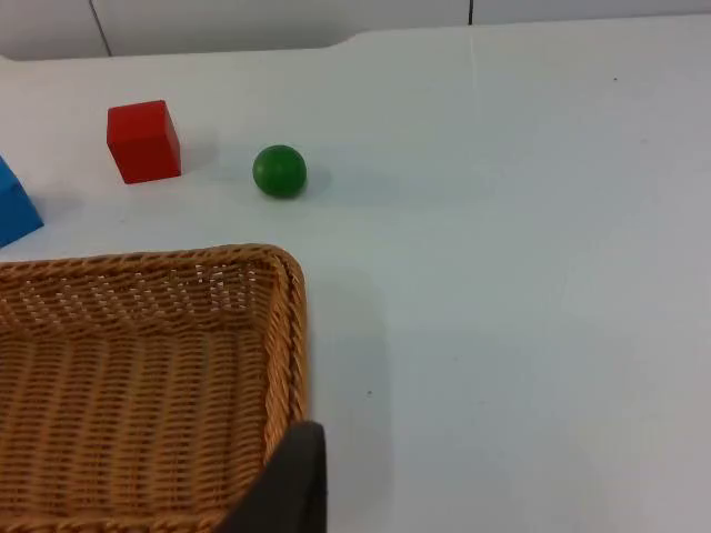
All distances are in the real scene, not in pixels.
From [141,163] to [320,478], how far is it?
53.1cm

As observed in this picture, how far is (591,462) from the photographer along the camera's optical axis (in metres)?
0.41

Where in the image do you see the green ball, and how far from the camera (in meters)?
(279, 171), 0.551 meters

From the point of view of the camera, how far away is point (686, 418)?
1.386 feet

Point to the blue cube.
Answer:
[12, 204]

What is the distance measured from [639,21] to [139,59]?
53.5 cm

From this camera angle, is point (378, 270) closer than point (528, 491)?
No

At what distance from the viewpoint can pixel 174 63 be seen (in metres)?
0.72

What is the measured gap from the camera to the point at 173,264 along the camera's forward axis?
0.44 m

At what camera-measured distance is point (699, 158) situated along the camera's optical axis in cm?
57.9

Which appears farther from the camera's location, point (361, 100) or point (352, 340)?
point (361, 100)

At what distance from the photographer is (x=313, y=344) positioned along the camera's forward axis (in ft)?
1.56

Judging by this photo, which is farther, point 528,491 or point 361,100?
point 361,100

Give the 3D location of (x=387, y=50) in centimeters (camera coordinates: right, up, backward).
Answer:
(3.5, 24.9, -71.9)

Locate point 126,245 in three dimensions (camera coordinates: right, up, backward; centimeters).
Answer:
(-18.4, 3.2, -54.9)

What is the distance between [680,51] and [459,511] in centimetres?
54.0

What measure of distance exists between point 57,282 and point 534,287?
1.089ft

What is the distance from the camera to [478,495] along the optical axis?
39.7 cm

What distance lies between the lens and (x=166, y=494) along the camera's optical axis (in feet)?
1.31
